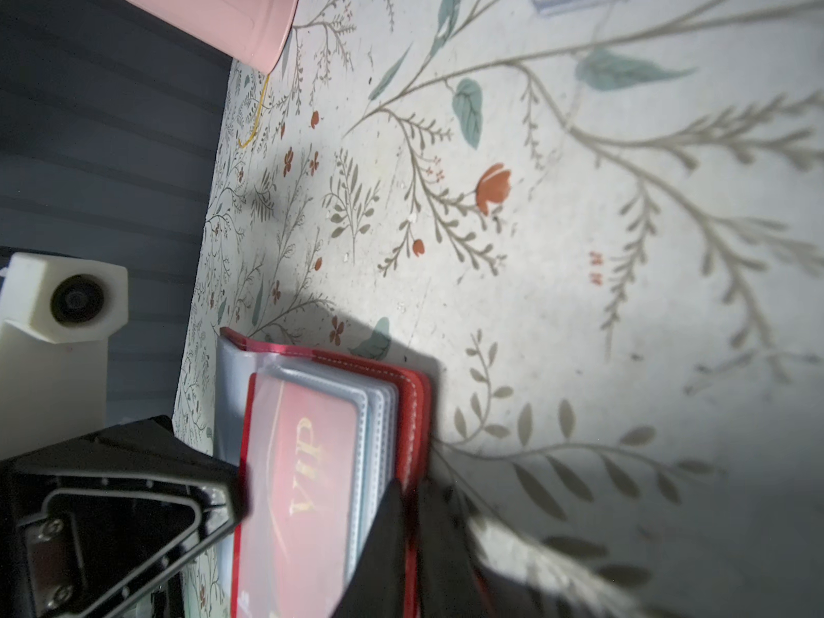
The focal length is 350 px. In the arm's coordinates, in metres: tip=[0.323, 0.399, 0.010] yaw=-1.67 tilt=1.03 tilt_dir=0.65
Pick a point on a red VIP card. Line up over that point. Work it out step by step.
Red VIP card: pixel (299, 436)
Going straight down, the gripper lands at: (418, 501)
Offset right in the image: about -0.033 m
Offset up in the image: about 0.014 m
Image right, in the arm's axes = (cos(yaw), sin(yaw)) = (cos(-1.67), sin(-1.67)) = (-0.099, -0.995)
Image up, in the arm's axes = (-sin(yaw), cos(yaw)) = (0.995, -0.099)
Move = offset right * image right + offset up * image up = -0.033 * (-0.099, -0.995) + 0.014 * (0.995, -0.099) = (0.017, 0.031) m
Goal = tip + move = (0.323, 0.399) + (0.017, 0.031) = (0.340, 0.430) m
Distance to move = sqrt(0.017^2 + 0.031^2) = 0.035 m
Lined up before moving (within 0.02 m)? 0.035 >= 0.02, so no
